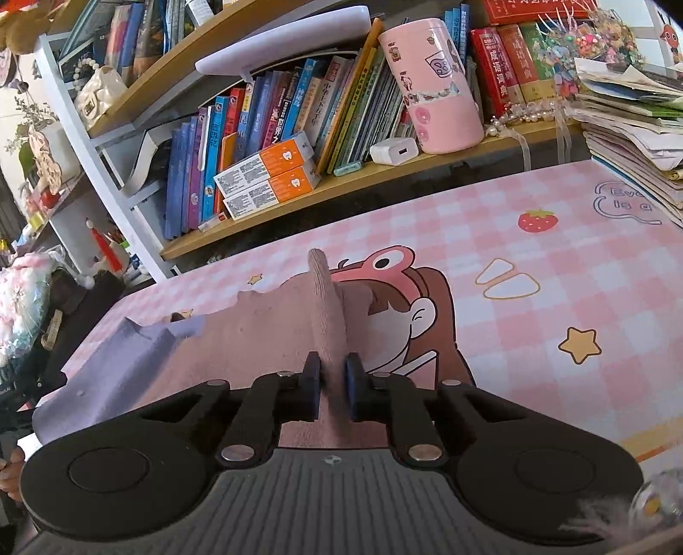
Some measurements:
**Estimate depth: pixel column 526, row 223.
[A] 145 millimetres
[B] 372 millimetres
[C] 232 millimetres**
[C] 232 millimetres

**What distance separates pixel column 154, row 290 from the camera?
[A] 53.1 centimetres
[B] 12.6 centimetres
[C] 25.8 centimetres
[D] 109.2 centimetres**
[A] 53.1 centimetres

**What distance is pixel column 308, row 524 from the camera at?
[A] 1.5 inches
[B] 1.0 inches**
[A] 1.5 inches

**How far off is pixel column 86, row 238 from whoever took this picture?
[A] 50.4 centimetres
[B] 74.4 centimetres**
[B] 74.4 centimetres

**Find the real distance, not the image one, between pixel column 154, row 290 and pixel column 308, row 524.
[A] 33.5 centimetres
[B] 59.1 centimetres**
[B] 59.1 centimetres

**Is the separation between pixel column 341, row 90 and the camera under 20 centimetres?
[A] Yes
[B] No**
[B] No

